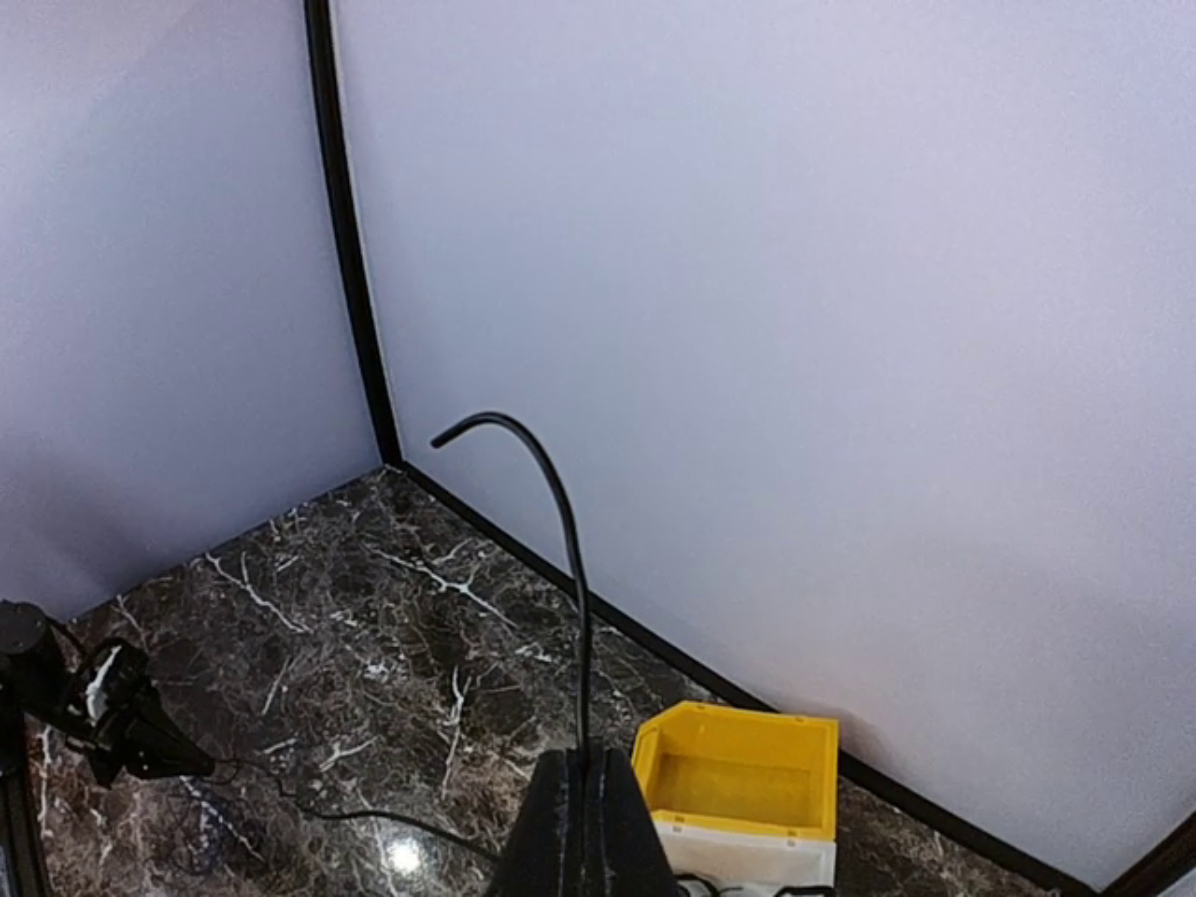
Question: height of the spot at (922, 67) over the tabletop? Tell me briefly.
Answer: Its height is 0.580m.

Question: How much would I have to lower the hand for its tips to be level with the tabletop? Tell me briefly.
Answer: I'd estimate 0.455m.

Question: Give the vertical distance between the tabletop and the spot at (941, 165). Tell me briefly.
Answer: Its height is 0.520m.

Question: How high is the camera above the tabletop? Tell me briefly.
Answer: It's 0.547m up.

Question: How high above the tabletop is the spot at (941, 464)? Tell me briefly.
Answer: Its height is 0.322m.

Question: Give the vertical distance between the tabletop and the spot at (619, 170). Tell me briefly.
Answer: Its height is 0.490m.

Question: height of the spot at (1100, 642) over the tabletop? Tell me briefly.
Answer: It's 0.241m up.

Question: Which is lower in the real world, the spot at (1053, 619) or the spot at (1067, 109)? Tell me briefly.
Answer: It's the spot at (1053, 619).

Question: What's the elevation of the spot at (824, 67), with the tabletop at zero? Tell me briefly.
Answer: It's 0.576m up.

